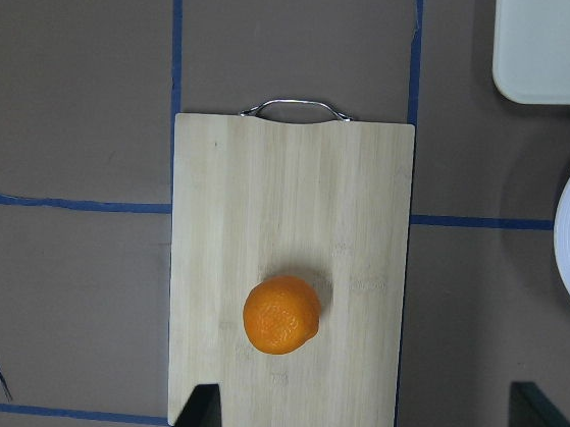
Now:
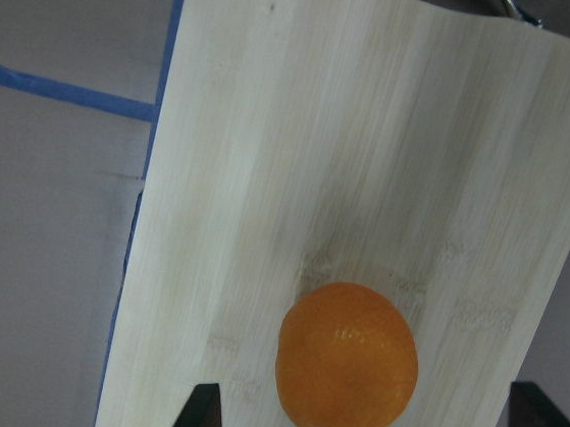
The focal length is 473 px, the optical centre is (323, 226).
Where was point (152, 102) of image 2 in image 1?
[169, 202]
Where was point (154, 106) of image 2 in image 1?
[170, 204]
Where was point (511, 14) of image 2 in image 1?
[336, 118]
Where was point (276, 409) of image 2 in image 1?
[265, 360]
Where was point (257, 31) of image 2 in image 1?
[211, 158]
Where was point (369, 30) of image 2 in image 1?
[265, 144]
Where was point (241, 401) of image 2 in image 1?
[244, 359]
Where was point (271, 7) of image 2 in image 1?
[215, 145]
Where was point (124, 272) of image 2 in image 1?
[170, 296]
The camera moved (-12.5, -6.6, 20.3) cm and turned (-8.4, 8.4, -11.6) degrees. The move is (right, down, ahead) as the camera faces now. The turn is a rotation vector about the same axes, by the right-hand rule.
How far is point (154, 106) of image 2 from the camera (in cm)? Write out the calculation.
In image 1: (170, 204)
Lens distortion: small
With the camera's turn undone = (170, 204) rotated by (8.4, -8.4, 11.6) degrees = (100, 90)
Disparity in x = 100 - 154 = -54 px
Pixels from centre = 100 - 323 = -223 px
Depth = (focal length * move right - pixels from centre * move ahead) / disparity = (473 * (-12.5) - (-223) * 20.3) / (-54) = (-5912.5 - (-4526.9)) / (-54) = -1385.6 / (-54) = 25.7 cm
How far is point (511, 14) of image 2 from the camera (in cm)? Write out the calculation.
In image 1: (336, 118)
Lens distortion: small
With the camera's turn undone = (336, 118) rotated by (8.4, -8.4, 11.6) degrees = (296, 40)
Disparity in x = 296 - 511 = -215 px
Pixels from centre = 296 - 323 = -27 px
Depth = (focal length * move right - pixels from centre * move ahead) / disparity = (473 * (-12.5) - (-27) * 20.3) / (-215) = (-5912.5 - (-548.1)) / (-215) = -5364.4 / (-215) = 25.0 cm
